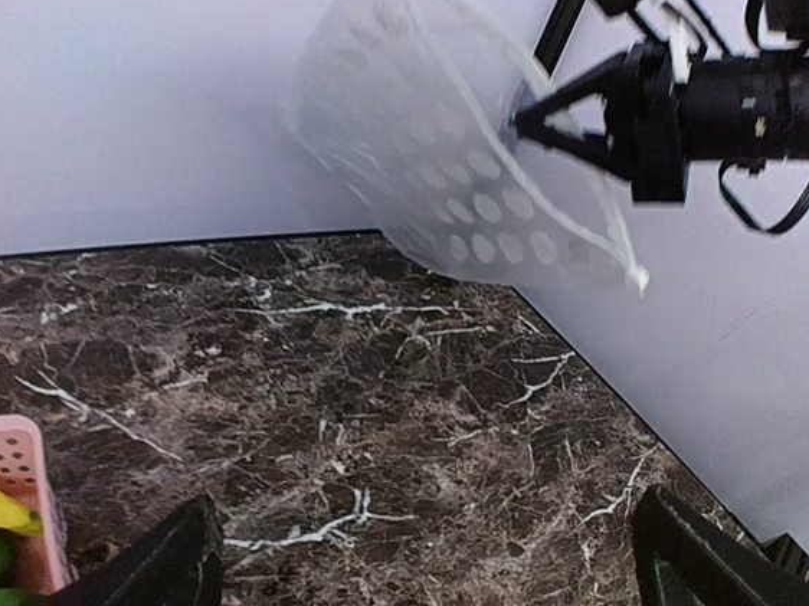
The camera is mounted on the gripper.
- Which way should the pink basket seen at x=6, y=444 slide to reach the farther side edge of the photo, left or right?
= right
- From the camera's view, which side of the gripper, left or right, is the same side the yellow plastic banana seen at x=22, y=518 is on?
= left
